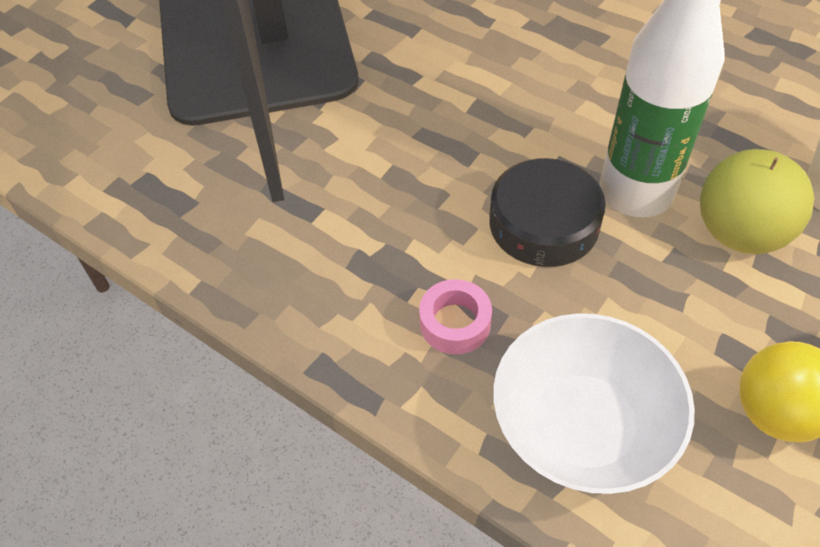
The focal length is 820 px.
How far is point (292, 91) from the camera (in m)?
0.724
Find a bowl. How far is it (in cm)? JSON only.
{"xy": [594, 403], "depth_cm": 55.0}
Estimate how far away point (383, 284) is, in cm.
61.5
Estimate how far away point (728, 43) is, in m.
0.758
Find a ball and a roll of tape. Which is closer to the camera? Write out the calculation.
Ball: pixel (783, 391), depth ≈ 49.5 cm
Roll of tape: pixel (455, 297), depth ≈ 59.4 cm
Compare the depths: 49.5 < 59.4
Answer: ball
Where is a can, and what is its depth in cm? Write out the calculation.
Position in the image: (546, 212)
Edges: (490, 205), (602, 219)
Apparent span = √((602 - 490)² + (219 - 205)²) = 113 px
Actual span ≈ 8.2 cm
Distance = focal length × actual span / apparent span = 820 × 8.2 / 113 = 59.5 cm
